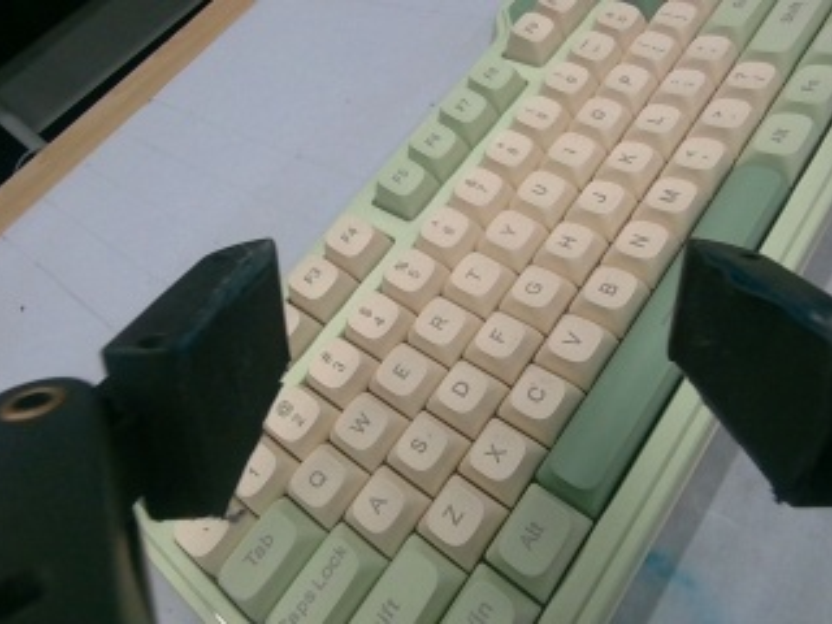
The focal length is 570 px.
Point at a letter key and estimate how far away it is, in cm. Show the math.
Position in the image: (510, 341)
Edge pixels: (478, 330), (527, 360)
Apparent size = sqrt((527 - 478)^2 + (360 - 330)^2) = 57 px
Actual size: about 1.7 cm
Distance = focal length * actual size / apparent size = 570 * 1.7 / 57 = 17.0 cm
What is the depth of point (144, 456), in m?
0.07
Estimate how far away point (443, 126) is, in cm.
20.6
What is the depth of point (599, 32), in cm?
21.5
